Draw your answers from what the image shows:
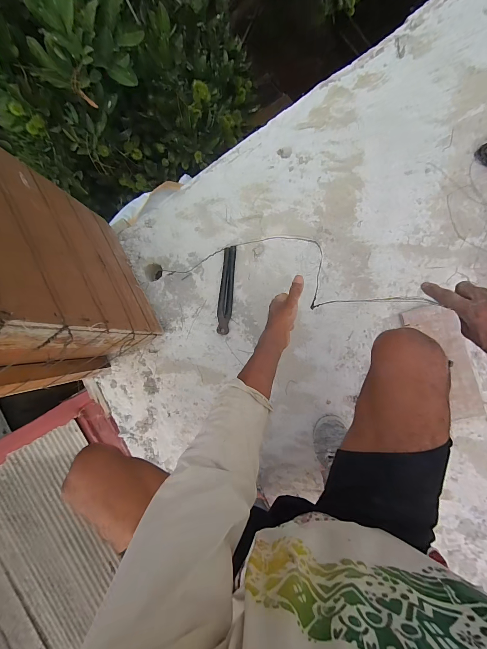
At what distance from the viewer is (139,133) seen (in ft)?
4.719

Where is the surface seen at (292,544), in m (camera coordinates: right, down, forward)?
(0.055, 0.245, 0.312)

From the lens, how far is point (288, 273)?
0.789 m

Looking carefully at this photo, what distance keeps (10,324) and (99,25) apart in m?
1.063

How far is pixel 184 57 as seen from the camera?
1270 mm

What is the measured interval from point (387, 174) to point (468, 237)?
0.267 metres

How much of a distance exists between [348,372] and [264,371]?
374 mm

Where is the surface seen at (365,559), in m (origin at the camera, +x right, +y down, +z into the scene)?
(0.132, 0.255, 0.303)

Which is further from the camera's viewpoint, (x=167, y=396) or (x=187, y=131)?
(x=187, y=131)

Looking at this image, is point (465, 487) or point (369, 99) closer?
point (465, 487)

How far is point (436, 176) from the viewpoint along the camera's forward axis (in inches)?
29.52

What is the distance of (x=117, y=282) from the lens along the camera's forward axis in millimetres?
679

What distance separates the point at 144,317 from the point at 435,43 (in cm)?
108.4

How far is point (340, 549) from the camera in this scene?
12.50 inches

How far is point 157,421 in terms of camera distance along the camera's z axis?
81.5 centimetres

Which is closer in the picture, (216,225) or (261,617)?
(261,617)

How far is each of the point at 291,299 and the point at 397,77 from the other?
76.4 centimetres

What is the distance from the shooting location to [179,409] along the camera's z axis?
0.801m

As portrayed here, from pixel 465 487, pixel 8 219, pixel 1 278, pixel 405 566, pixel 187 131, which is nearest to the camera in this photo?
pixel 405 566

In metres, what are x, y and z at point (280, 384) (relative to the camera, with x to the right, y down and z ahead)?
(0.104, 0.166, 0.773)

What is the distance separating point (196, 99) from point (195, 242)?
85.6cm

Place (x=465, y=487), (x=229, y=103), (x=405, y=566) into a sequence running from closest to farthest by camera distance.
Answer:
(x=405, y=566) < (x=465, y=487) < (x=229, y=103)

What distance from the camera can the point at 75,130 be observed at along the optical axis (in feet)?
3.521
